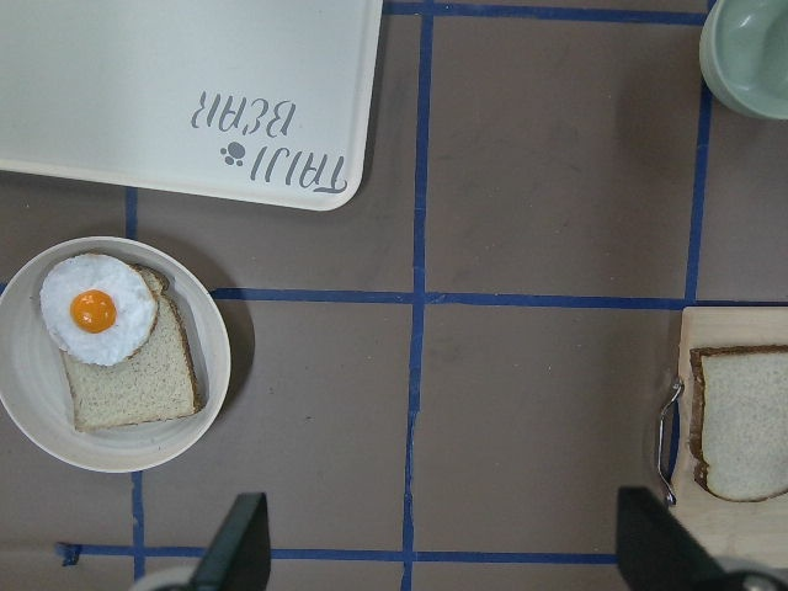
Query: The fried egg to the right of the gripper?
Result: no
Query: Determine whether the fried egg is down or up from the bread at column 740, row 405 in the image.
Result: up
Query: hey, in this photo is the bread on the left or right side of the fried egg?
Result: right
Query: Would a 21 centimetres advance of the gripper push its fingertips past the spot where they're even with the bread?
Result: no
